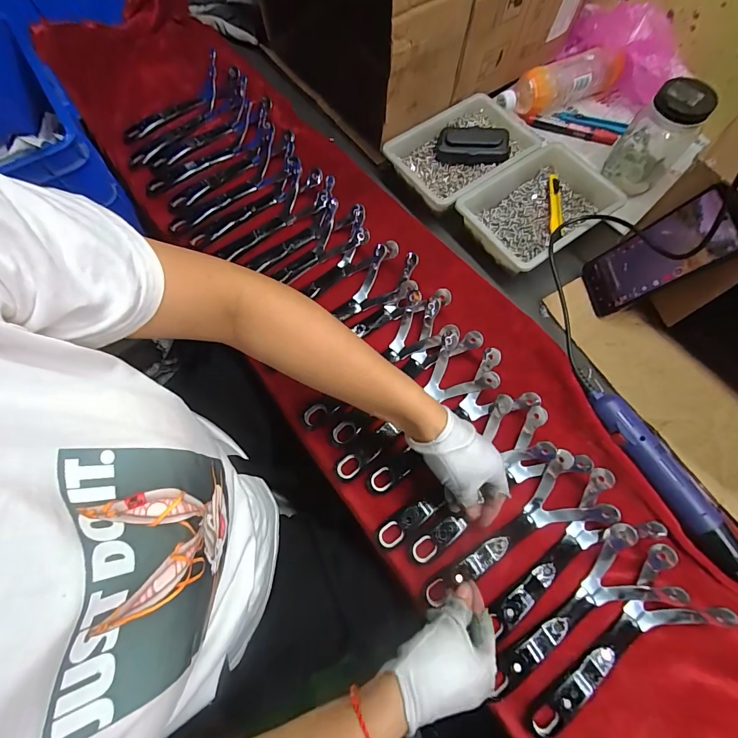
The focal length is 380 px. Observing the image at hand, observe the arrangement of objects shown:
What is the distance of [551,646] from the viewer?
0.38m

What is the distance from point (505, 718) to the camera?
38.2 centimetres

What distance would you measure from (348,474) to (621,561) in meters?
0.31

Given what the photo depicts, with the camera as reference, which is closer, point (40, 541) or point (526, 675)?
point (40, 541)

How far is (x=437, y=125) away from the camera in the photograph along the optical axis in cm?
59.6

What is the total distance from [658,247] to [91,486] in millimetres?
590

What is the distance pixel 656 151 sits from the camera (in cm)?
54.1

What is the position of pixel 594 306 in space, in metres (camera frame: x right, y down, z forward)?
(0.313, -0.086, 0.527)

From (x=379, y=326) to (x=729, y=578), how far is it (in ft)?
1.57

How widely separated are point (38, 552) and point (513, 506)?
1.379 ft

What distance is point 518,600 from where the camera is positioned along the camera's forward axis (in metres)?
0.40

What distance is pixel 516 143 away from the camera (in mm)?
590

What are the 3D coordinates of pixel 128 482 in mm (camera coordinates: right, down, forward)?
(-140, 66, 221)

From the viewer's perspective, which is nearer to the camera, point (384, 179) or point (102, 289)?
point (102, 289)

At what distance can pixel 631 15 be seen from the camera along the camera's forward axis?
1.879 feet

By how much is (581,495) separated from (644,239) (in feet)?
1.05

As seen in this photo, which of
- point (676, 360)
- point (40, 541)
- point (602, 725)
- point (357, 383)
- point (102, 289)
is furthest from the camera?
point (676, 360)

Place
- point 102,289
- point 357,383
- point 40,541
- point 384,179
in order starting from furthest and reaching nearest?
point 384,179, point 357,383, point 102,289, point 40,541

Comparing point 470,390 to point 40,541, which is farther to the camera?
point 470,390

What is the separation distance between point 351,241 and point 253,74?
1.324 feet

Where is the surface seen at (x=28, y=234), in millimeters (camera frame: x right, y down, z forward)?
(-171, -68, 192)

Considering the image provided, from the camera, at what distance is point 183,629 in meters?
0.23

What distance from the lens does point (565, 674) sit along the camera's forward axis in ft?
1.25
